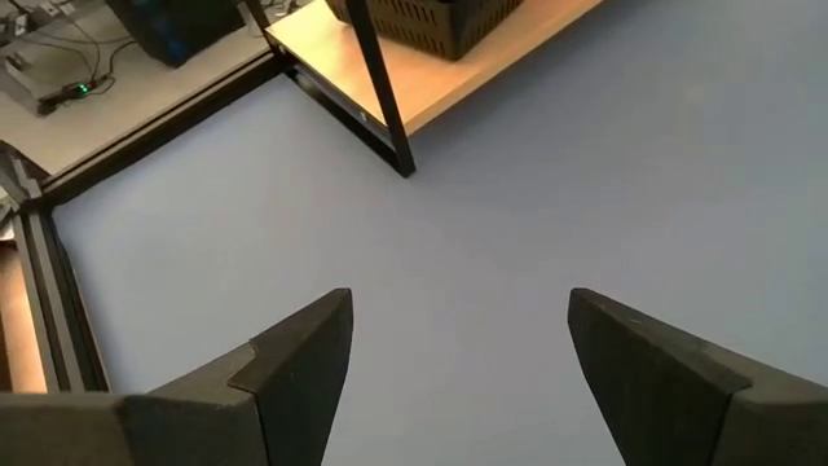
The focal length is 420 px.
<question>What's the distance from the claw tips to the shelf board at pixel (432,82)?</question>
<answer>0.224 metres</answer>
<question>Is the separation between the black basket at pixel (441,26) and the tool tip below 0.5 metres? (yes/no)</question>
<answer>yes</answer>
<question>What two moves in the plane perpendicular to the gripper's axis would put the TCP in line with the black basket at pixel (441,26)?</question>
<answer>0.005 metres to the right and 0.093 metres up</answer>
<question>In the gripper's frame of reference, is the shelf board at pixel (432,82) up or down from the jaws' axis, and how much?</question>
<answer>0.058 metres up</answer>
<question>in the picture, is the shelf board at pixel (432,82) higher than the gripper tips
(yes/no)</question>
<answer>yes</answer>
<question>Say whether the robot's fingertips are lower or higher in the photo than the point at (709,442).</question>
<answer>higher</answer>
